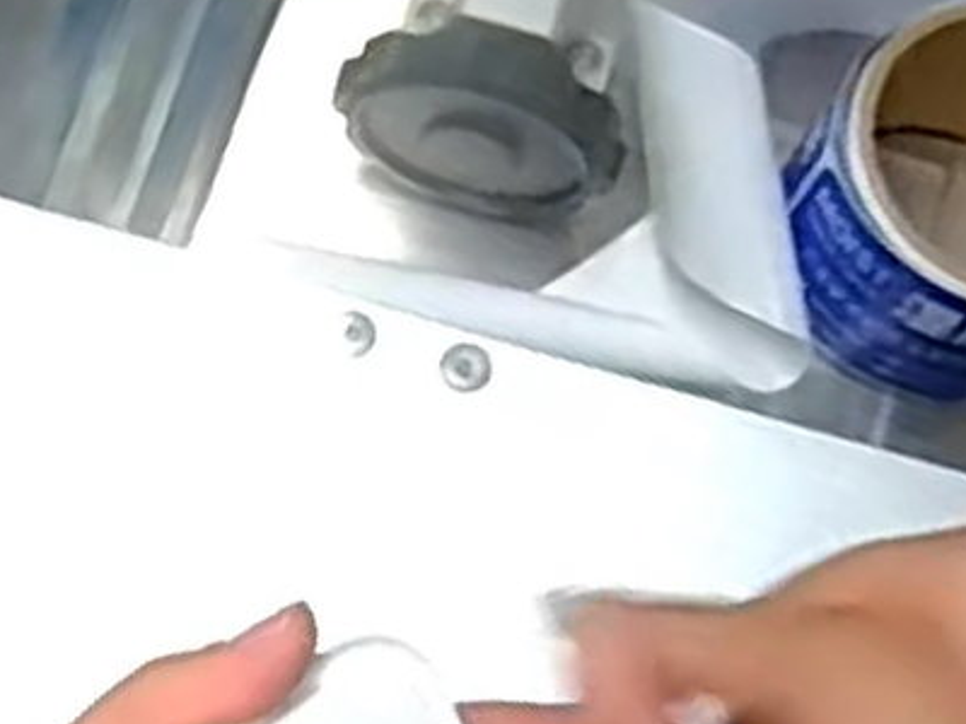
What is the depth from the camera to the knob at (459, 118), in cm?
50.6
